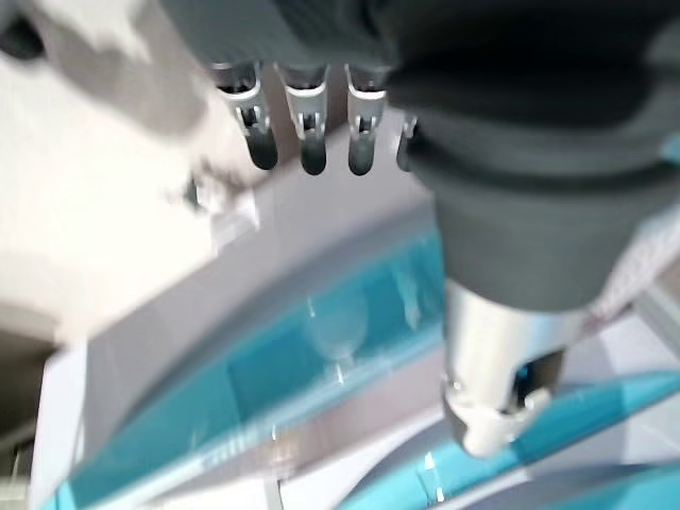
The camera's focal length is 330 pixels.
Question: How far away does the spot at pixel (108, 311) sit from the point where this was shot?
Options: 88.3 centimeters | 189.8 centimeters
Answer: 88.3 centimeters

